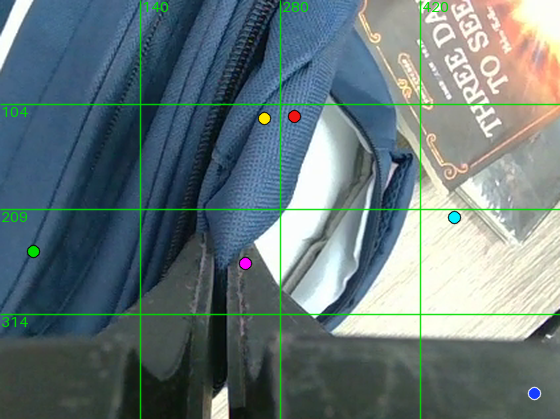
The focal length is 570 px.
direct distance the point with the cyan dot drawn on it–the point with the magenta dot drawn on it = 31.9 cm
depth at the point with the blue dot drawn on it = 3.4 cm
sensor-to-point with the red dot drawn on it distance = 13.8 cm
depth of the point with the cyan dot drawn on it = 41.1 cm
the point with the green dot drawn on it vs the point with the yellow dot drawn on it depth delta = 3.6 cm
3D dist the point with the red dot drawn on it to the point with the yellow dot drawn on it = 0.7 cm
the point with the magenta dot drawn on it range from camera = 11.8 cm
